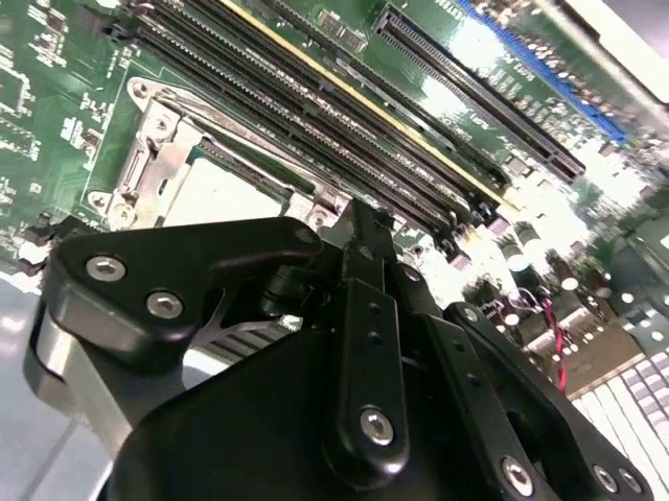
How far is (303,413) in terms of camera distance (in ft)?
0.223

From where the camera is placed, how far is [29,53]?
14.5 cm

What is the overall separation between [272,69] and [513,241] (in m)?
0.119

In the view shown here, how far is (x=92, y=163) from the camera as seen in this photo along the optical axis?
16.8 cm

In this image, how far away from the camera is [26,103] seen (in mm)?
156

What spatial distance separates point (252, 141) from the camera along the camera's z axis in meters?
0.156

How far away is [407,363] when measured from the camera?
3.64 inches

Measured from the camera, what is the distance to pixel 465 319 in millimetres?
115

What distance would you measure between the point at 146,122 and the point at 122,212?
0.143 ft

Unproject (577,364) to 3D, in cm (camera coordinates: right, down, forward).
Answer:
(10.7, 5.1, 18.0)

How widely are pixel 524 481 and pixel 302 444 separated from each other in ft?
0.114

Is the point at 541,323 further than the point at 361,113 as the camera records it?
Yes

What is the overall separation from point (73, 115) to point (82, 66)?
0.020m

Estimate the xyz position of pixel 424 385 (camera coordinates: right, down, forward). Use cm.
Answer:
(1.9, 2.9, 8.7)

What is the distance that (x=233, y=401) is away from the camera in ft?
0.212

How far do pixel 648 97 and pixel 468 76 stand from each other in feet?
0.211

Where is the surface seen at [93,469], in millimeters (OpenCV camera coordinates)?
(-97, 90, 166)

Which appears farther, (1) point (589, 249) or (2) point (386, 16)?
(1) point (589, 249)

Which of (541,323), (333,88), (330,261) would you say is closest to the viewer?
(330,261)

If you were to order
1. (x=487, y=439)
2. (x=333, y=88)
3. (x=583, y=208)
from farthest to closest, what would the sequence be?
(x=583, y=208)
(x=333, y=88)
(x=487, y=439)

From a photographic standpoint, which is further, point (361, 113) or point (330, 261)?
point (361, 113)

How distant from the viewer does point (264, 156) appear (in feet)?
0.520

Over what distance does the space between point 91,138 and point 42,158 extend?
0.087 feet
